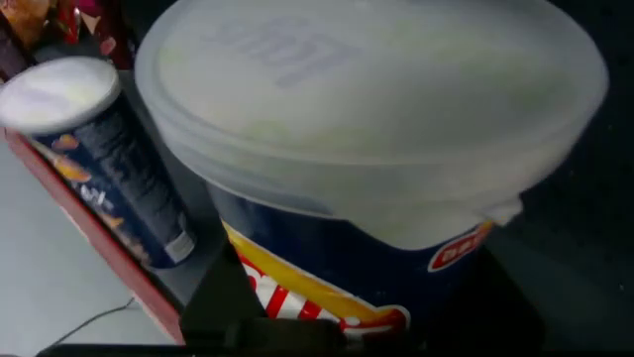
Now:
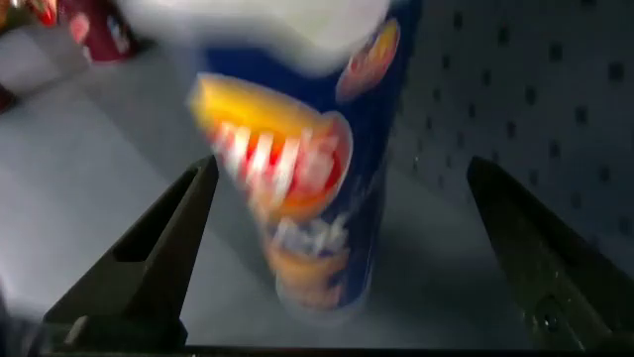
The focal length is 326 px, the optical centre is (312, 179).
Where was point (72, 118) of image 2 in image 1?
hidden
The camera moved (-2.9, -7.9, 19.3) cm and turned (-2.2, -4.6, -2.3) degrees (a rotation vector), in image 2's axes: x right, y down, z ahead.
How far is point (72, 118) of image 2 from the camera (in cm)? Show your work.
Match in image 1: hidden, so can't triangulate
Depth by eye ≈ 35.8 cm
